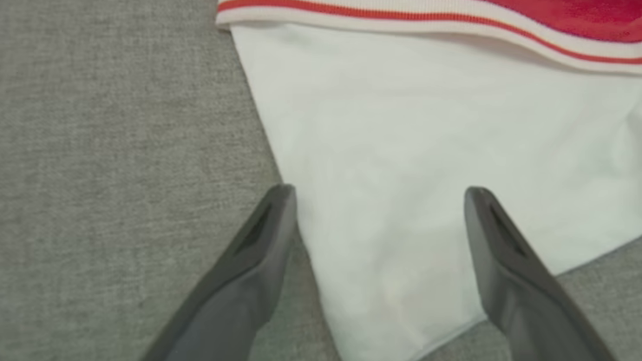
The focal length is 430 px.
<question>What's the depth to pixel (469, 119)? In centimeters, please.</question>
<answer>approximately 13.0 centimeters</answer>
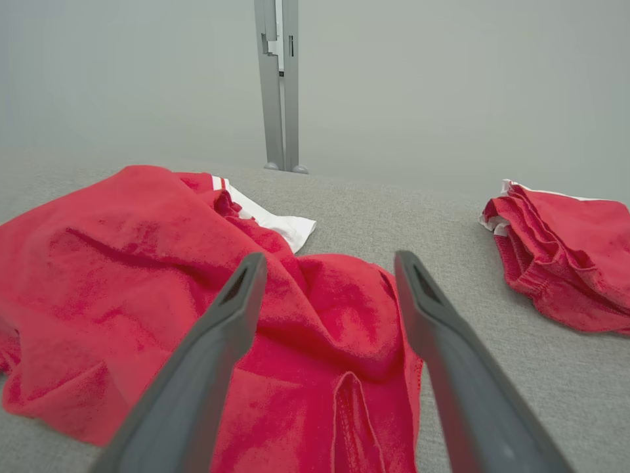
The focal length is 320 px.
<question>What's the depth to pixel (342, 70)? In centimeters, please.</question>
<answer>approximately 61.9 centimeters</answer>
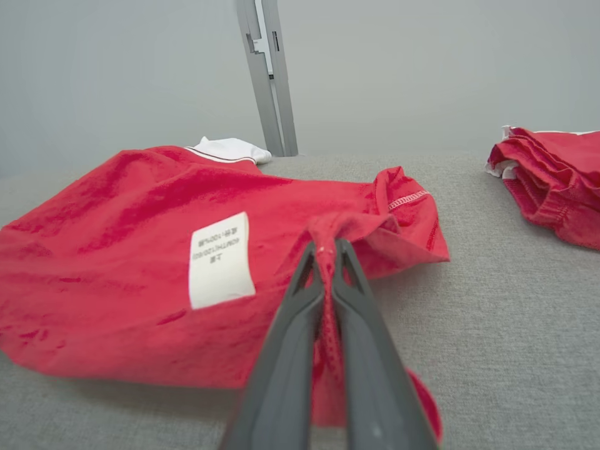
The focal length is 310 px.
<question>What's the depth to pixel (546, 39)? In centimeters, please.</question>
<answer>approximately 52.6 centimeters</answer>
